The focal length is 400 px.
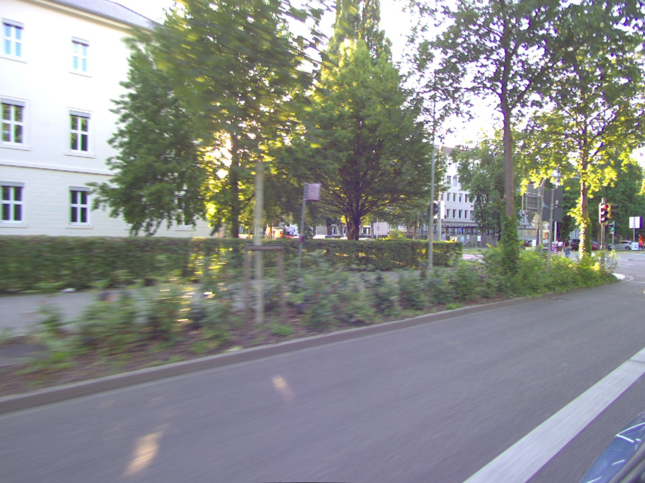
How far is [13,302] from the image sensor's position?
7404 millimetres

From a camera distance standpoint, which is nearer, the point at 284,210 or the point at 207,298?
the point at 207,298

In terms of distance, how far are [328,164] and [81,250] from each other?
8378 mm

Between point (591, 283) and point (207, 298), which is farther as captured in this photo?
point (591, 283)

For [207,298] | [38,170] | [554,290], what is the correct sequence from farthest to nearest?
[38,170], [554,290], [207,298]

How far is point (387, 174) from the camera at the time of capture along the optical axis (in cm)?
1878

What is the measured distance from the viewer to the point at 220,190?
12.9 meters

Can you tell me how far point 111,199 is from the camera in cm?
1412

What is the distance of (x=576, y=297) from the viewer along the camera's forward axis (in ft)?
35.7

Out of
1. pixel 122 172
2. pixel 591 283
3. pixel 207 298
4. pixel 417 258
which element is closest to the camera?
pixel 207 298

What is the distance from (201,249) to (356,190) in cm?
1138

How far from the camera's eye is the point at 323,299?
7.79 meters

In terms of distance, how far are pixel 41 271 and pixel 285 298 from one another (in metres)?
5.67

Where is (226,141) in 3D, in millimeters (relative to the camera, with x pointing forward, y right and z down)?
(6267, -1515, -1528)

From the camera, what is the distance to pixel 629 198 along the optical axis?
50.7 m

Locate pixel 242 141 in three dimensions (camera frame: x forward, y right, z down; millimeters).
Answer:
(5805, -1171, -1413)

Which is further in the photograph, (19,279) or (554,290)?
(554,290)

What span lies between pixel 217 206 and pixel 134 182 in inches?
169

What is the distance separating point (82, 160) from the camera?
2192 centimetres

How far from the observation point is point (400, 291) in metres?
8.27

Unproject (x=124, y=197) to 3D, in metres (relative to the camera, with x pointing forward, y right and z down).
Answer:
(14.87, -7.49, -1.60)

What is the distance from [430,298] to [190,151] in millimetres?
8644

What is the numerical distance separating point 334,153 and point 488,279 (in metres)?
7.73
